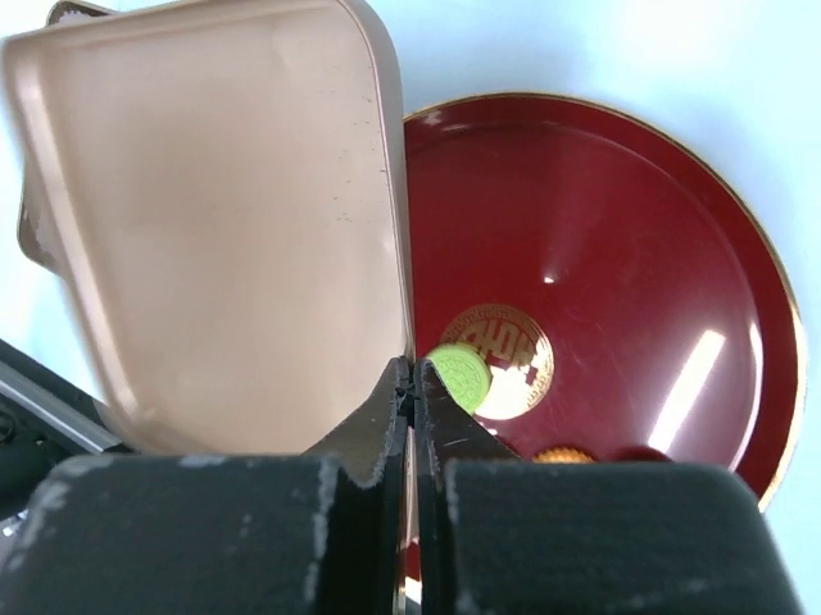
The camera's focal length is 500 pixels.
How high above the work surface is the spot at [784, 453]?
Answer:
0.025 m
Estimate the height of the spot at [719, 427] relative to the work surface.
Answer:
0.000 m
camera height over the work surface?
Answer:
0.298 m
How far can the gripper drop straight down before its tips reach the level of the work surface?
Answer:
0.162 m
